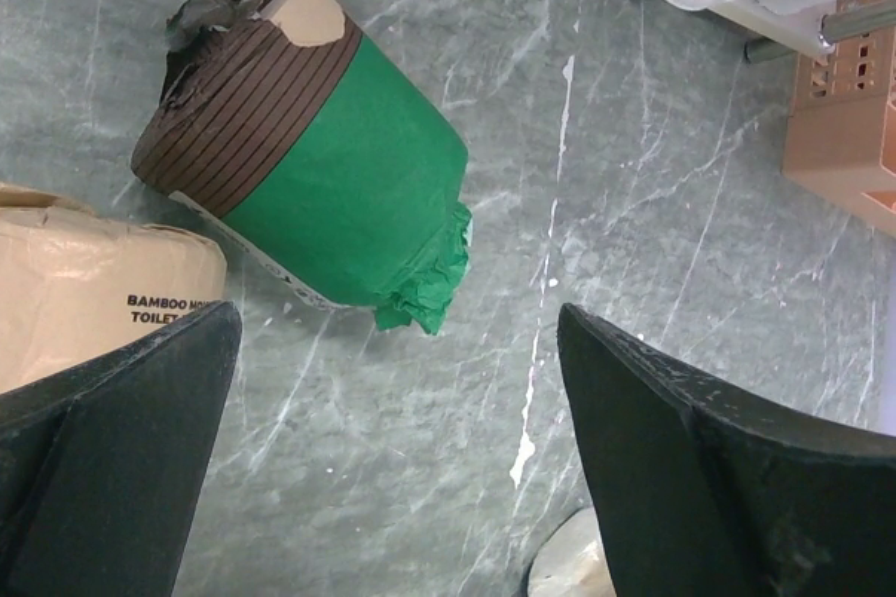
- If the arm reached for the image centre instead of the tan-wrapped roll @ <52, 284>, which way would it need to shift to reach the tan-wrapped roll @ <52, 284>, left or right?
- left
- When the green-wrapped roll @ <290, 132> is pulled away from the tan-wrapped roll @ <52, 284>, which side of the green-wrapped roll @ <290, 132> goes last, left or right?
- left
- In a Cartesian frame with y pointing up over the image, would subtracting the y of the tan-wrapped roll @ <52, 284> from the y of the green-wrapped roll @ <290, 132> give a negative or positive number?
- positive
